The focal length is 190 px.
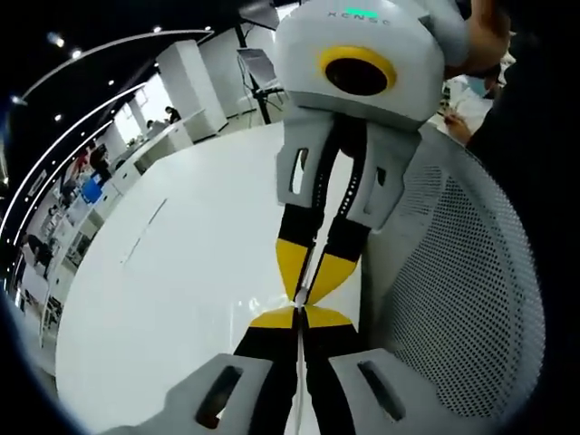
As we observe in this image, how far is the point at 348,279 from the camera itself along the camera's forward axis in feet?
0.776

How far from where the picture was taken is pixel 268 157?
527 millimetres

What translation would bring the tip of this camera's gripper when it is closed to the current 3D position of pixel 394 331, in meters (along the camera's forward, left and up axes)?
(0.046, -0.115, -0.078)

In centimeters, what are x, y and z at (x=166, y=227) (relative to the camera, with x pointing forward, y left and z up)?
(42.2, 33.8, -2.5)

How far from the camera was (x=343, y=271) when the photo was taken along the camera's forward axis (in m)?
0.114

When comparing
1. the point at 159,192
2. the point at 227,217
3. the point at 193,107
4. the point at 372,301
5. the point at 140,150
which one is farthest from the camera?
the point at 193,107

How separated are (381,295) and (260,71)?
102.1cm

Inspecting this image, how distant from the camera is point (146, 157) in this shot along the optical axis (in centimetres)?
252.8

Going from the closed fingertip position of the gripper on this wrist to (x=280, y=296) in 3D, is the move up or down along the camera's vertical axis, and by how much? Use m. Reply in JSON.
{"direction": "down", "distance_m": 0.055}

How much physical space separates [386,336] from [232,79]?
5470 mm

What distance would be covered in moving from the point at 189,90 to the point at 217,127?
1246 millimetres

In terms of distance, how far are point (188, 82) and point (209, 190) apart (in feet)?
14.938

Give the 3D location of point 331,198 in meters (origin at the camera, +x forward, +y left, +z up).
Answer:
(0.348, -0.066, 0.035)

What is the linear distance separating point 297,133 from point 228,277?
0.823 feet

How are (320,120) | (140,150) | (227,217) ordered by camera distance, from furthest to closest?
(140,150) → (227,217) → (320,120)

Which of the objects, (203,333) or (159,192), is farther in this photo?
(159,192)

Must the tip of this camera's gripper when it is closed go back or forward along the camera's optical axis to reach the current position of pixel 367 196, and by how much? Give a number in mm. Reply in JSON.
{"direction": "back", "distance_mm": 21}

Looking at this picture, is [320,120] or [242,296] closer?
[320,120]

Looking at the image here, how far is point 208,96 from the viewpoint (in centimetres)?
361.6

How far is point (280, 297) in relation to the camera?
24.1 cm

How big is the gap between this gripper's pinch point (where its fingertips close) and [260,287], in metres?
0.150

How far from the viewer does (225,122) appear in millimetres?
4265

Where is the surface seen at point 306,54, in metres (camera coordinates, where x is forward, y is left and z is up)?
(0.050, -0.004, 0.059)

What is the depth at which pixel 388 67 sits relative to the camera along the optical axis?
42mm

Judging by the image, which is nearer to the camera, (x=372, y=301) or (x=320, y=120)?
(x=320, y=120)

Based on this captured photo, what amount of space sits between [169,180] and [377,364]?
83.4 centimetres

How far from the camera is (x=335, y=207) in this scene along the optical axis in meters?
0.332
